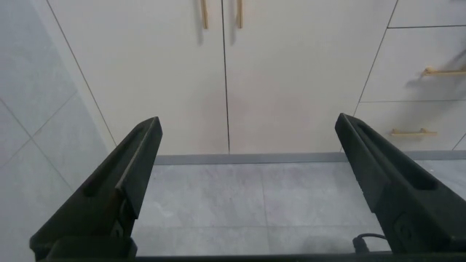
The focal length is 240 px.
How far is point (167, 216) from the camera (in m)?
0.848
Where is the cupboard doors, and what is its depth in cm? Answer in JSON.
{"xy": [291, 73], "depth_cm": 68.2}
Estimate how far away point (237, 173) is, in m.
0.985
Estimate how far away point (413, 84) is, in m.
0.719
